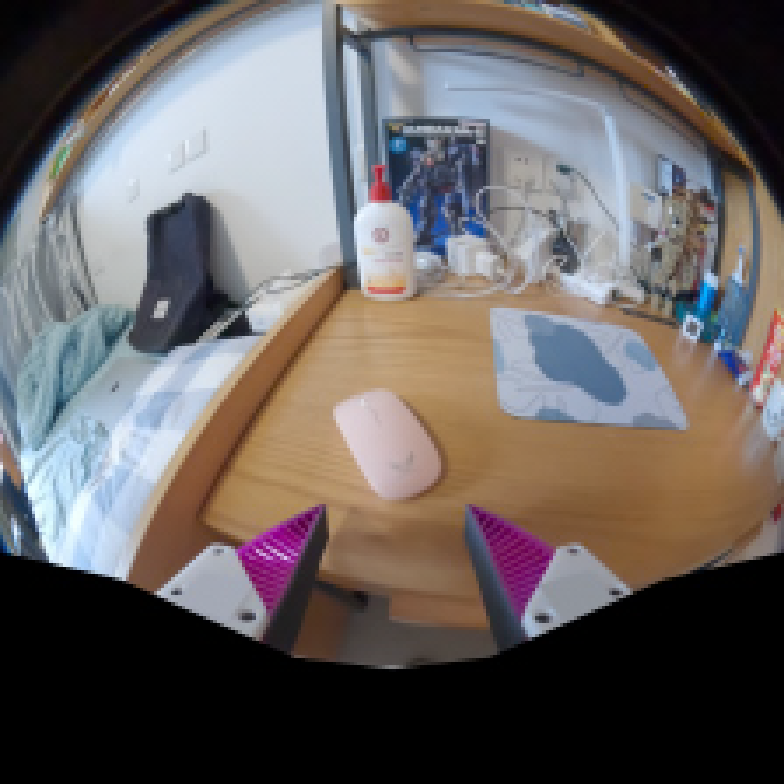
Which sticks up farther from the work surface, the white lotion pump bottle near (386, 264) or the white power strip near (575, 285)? white lotion pump bottle
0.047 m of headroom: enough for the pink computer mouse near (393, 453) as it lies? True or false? True
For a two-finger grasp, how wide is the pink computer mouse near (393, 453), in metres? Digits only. 0.054
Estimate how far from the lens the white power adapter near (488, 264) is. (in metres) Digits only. 0.470
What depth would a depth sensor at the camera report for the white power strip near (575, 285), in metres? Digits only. 0.451
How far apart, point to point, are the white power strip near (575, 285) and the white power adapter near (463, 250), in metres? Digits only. 0.213
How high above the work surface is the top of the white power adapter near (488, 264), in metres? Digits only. 0.045
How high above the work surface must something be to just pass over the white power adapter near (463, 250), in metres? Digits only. 0.061
